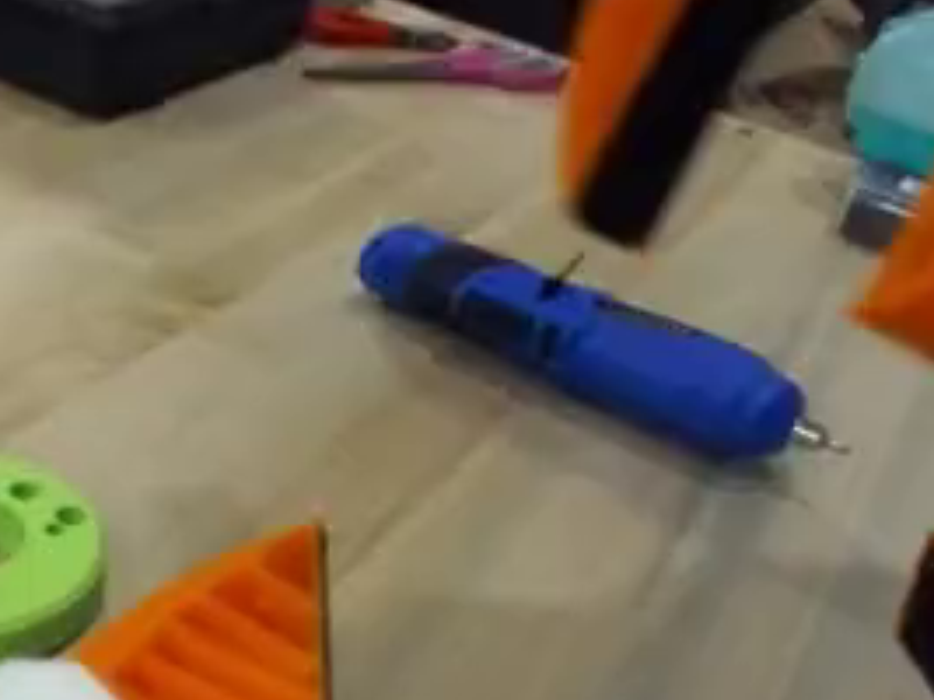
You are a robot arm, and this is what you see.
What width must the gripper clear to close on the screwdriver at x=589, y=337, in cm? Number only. 4.6
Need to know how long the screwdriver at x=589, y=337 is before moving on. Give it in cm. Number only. 22.4
